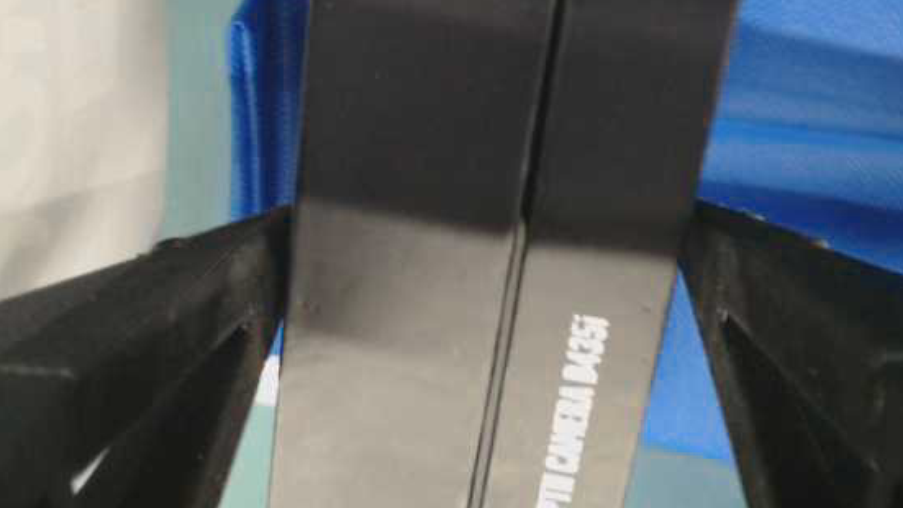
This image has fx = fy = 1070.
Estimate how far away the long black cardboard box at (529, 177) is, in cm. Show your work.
Actual size ≈ 5.0 cm
Edges: (301, 157), (694, 192)
Size in the image = √((694 − 301)² + (192 − 157)²) = 395 px
Depth = focal length × actual size / size in the image = 1070 × 5.0 / 395 = 13.5 cm
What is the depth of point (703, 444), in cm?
23.9
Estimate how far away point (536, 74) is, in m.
0.128
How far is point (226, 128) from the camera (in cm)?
20.3
